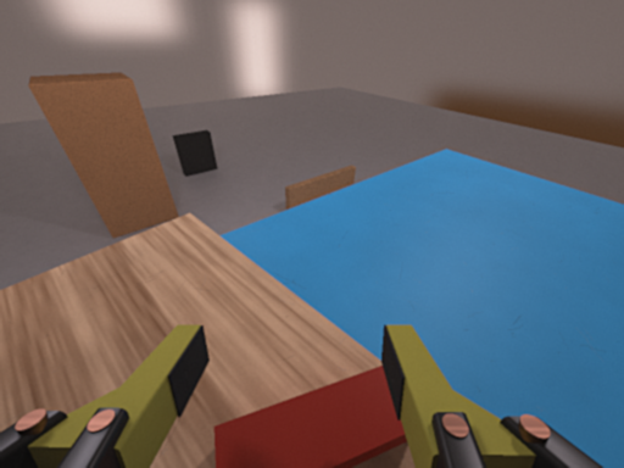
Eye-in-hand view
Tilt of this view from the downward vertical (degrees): 52°
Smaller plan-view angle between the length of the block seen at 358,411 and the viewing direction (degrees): 70°
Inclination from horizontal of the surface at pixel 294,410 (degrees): 0°
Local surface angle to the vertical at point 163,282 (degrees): 90°
